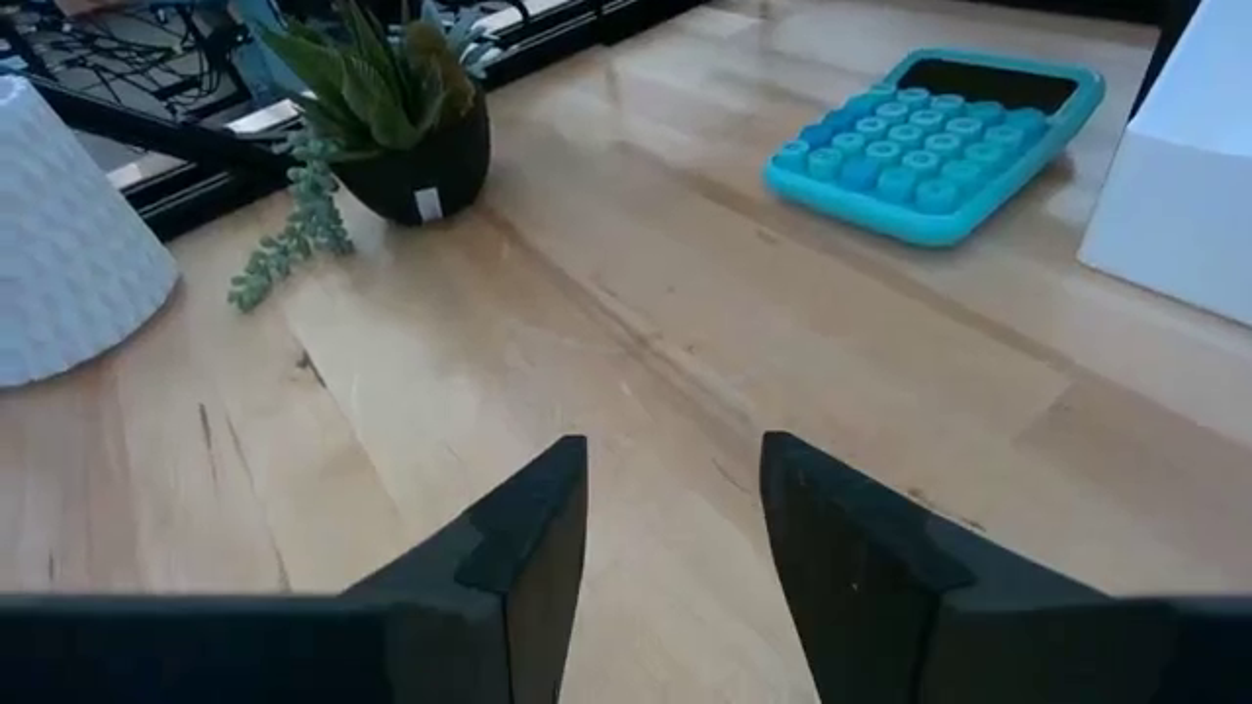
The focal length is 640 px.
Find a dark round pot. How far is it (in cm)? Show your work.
Location: (419, 184)
Edges: (364, 202), (488, 140)
Size in pixels = sqrt((488 - 364)^2 + (202 - 140)^2) = 139 px
True size ≈ 8.0 cm
Depth = focal length * true size / size in pixels = 640 * 8.0 / 139 = 36.8 cm
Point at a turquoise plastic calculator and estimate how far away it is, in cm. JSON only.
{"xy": [914, 159], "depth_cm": 29.8}
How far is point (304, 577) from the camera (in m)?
0.225
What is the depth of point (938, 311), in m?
0.265
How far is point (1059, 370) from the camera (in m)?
0.233
